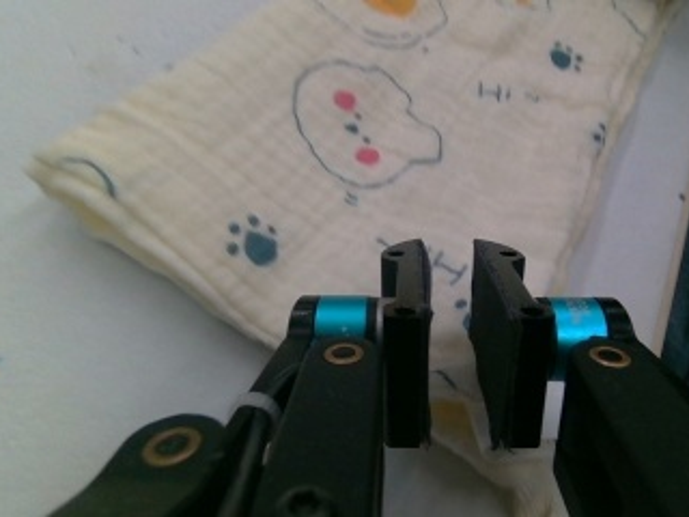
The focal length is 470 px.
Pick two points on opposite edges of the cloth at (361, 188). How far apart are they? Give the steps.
Physical size ≈ 17.7 cm
Opposite edges: (44, 188), (597, 188)
Size in the image = 597 - 44 = 553 px
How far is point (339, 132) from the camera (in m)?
0.165
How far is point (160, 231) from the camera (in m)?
0.122
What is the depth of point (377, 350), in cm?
7.0
